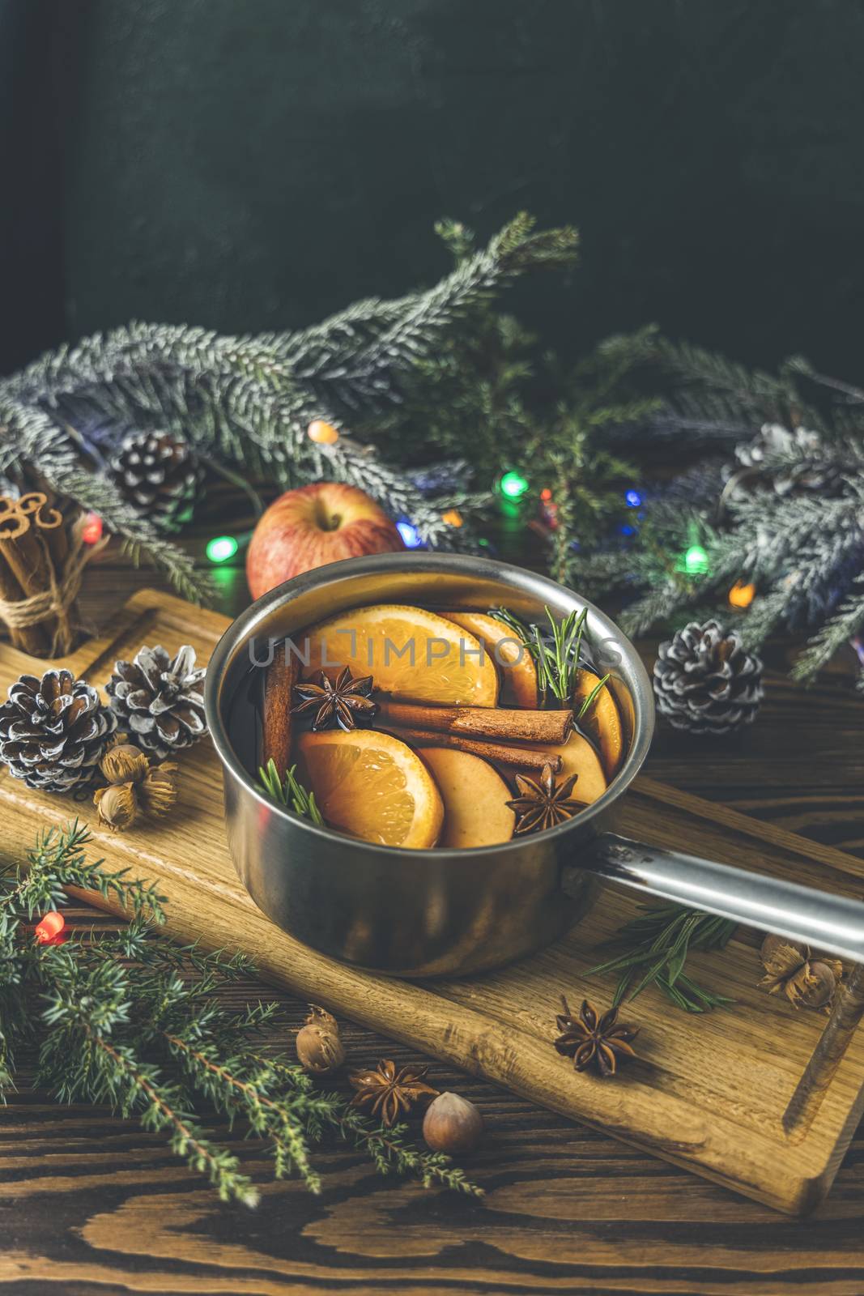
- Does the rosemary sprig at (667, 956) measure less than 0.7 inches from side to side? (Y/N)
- N
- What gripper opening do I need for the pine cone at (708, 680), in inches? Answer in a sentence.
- Measured across, the pine cone at (708, 680) comes to 2 inches.
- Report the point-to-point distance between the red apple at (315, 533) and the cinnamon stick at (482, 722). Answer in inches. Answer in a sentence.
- The straight-line distance between the red apple at (315, 533) and the cinnamon stick at (482, 722) is 6 inches.
